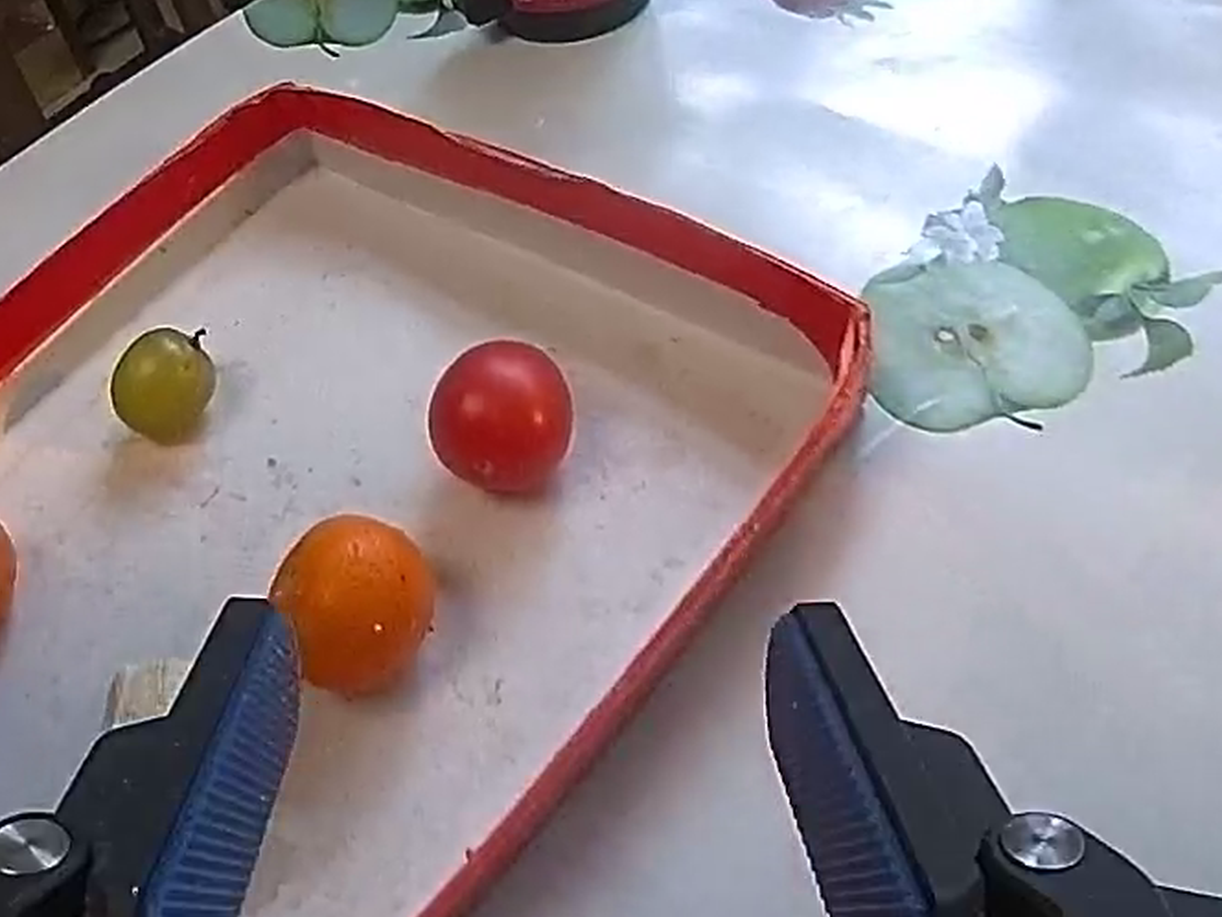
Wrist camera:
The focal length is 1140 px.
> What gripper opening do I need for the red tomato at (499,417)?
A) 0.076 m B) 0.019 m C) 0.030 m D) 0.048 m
C
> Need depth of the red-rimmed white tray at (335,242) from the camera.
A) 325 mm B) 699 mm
A
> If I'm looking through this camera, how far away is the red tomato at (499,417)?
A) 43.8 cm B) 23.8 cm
B
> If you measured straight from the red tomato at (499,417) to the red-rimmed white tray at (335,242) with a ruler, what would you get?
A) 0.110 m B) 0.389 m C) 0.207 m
A
